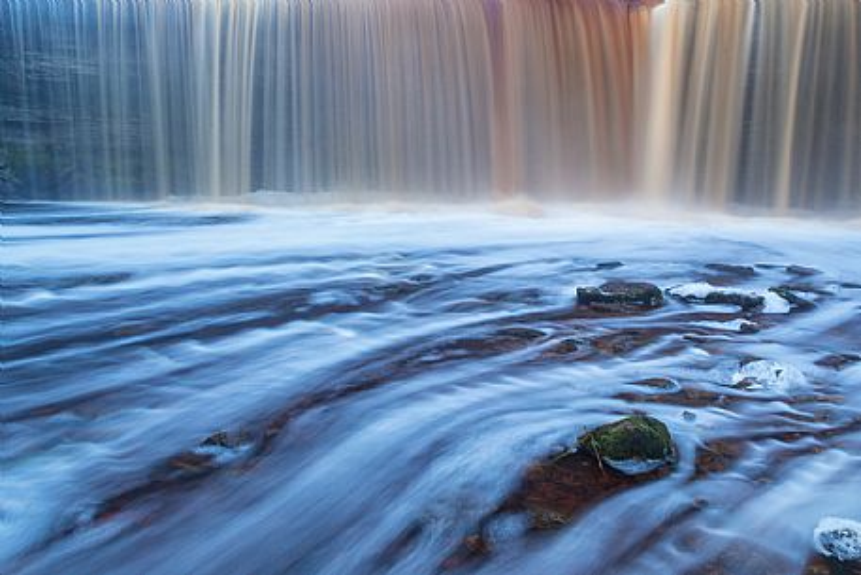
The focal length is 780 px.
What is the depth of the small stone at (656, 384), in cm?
389.5
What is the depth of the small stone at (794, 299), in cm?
581.1
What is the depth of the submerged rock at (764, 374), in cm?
398.0
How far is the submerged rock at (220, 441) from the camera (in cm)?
317.0
